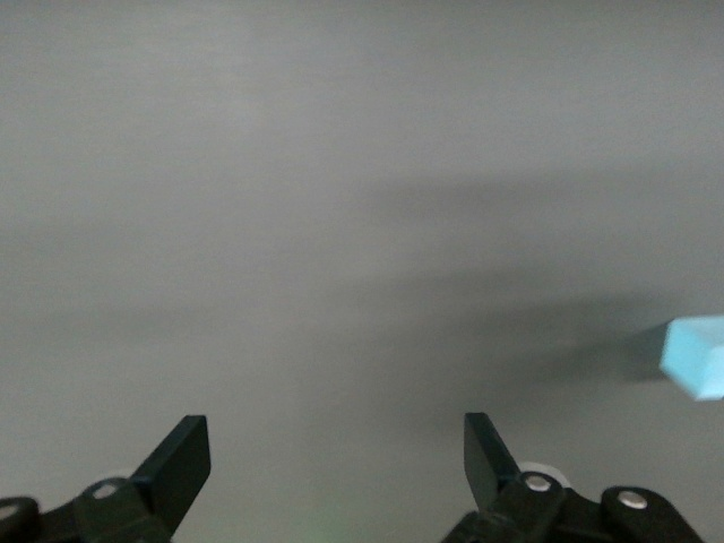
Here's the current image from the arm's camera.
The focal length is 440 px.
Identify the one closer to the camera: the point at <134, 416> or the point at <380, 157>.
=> The point at <380, 157>
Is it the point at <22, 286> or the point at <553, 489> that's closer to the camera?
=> The point at <553, 489>
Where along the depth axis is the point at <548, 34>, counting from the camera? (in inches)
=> 14.4 in
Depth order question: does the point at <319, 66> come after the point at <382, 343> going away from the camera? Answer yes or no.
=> No
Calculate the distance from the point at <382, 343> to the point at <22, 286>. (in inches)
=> 14.7 in
